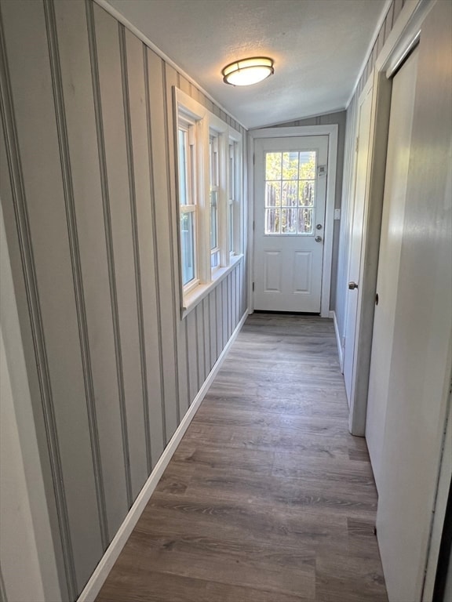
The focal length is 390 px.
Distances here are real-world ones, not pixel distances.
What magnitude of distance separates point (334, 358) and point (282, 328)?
3.02ft

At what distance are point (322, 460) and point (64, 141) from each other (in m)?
1.98

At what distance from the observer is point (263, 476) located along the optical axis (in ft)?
6.81

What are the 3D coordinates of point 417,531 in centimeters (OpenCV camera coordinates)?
(53, 64, 110)

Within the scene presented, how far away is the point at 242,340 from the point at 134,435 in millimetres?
2319

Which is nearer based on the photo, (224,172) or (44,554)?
(44,554)

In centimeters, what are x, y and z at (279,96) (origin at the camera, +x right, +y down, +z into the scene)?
(41, -156, 300)

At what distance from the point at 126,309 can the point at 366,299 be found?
1349 mm

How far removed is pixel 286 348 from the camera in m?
3.79

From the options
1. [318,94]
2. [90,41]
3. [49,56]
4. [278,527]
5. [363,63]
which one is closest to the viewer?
[49,56]

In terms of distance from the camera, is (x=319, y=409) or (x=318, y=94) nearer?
(x=319, y=409)

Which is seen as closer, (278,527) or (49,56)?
(49,56)

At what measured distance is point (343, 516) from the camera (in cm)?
181

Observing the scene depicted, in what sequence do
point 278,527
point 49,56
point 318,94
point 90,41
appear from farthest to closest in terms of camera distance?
point 318,94 → point 278,527 → point 90,41 → point 49,56

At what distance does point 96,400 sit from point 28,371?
0.41 meters

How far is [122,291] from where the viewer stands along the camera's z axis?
159 centimetres

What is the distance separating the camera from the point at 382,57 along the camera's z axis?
5.94 ft

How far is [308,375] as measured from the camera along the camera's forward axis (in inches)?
127

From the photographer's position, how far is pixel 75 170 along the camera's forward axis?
1240mm

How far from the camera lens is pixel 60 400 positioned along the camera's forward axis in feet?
3.96

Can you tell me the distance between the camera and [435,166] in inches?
40.2

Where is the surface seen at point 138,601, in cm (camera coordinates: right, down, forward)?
(-32, 110, 144)

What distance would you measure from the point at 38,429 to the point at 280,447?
1.54m
